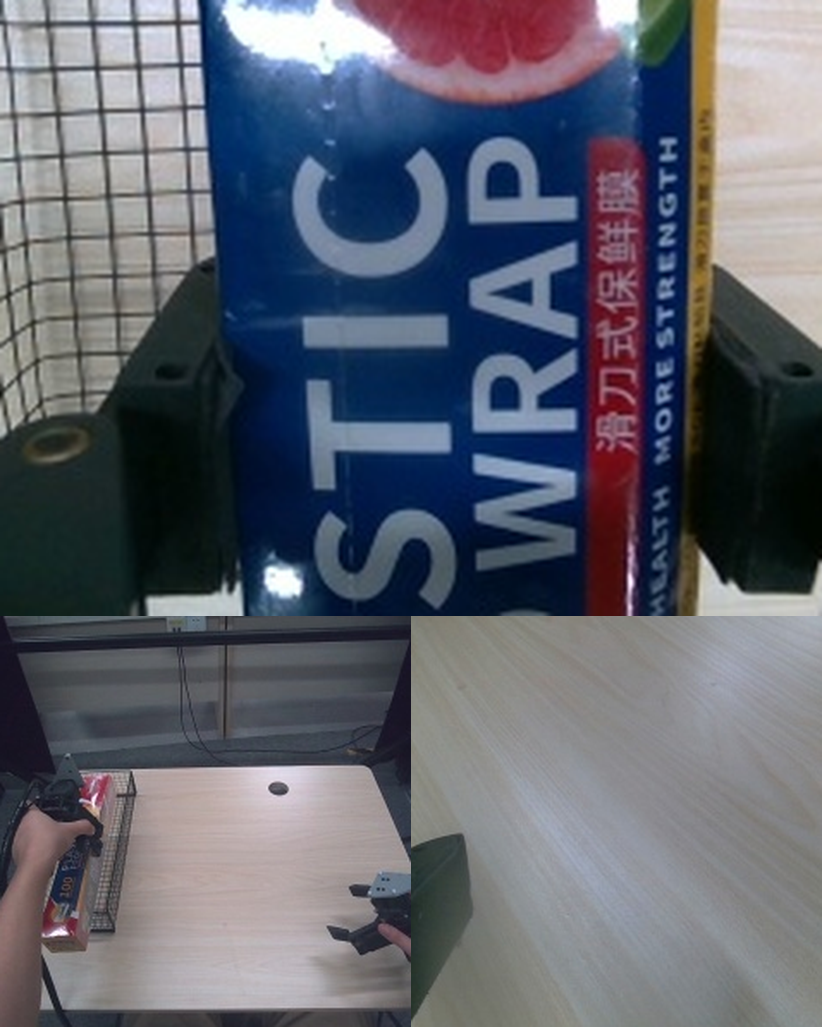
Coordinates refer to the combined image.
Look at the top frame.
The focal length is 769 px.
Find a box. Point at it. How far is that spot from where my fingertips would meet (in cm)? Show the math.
Where the fingertips would meet: pixel (443, 308), depth ~ 11.4 cm
Box: pixel (456, 276), depth ~ 7.2 cm
Forward = object depth - fingertip depth = 7.2 - 11.4 = -4.2 cm
Right of the fingertips ~ -0.2 cm
Down from the fingertips ~ -0.6 cm
Total distance = sqrt(forward**2 + right**2 + down**2) = sqrt((-4.2)**2 + (-0.2)**2 + (-0.6)**2) = 4.2 cm
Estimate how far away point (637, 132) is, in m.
0.069
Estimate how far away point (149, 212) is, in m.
0.243
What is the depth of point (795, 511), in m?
0.072
